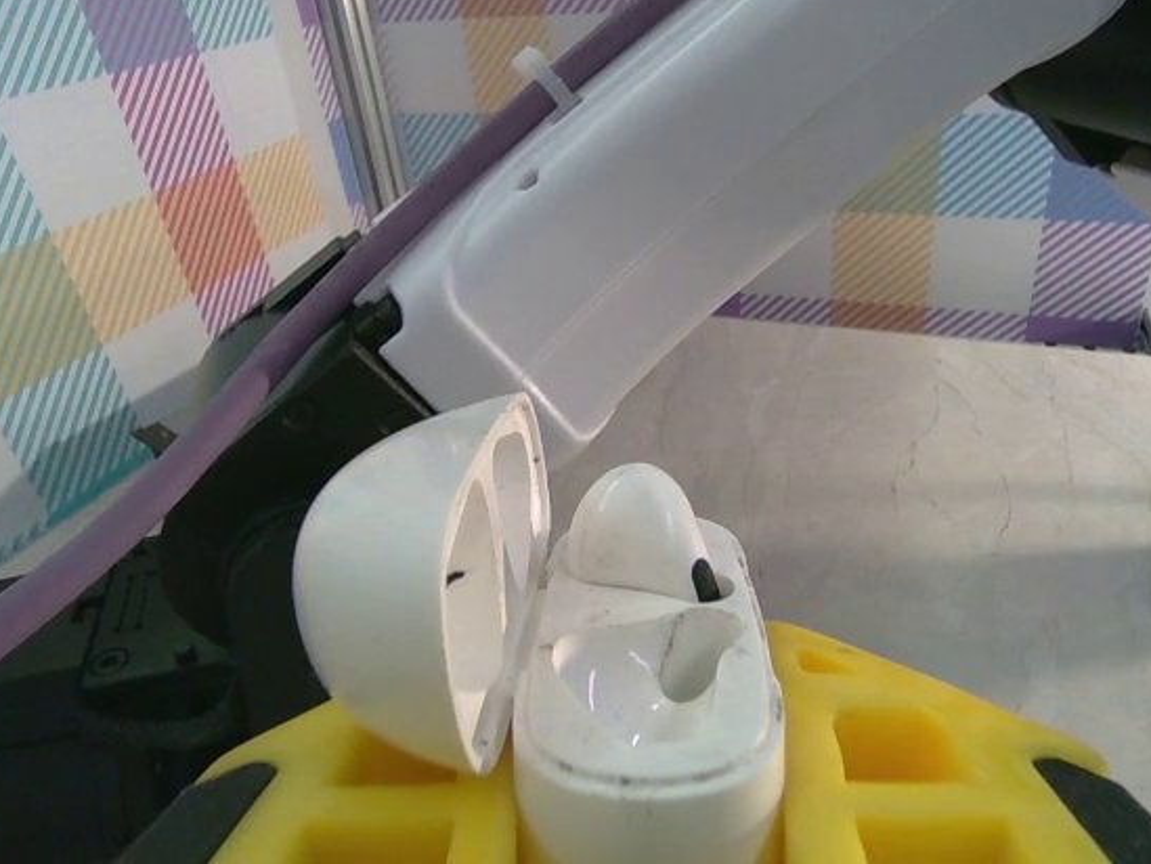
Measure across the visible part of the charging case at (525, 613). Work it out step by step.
Actual size ~ 4.0 cm
Endpoints: (338, 472), (777, 803)
Size in the image = sqrt((777 - 338)**2 + (803 - 472)**2) = 550 px
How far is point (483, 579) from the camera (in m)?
0.067
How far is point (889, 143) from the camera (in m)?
0.172
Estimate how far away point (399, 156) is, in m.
0.865
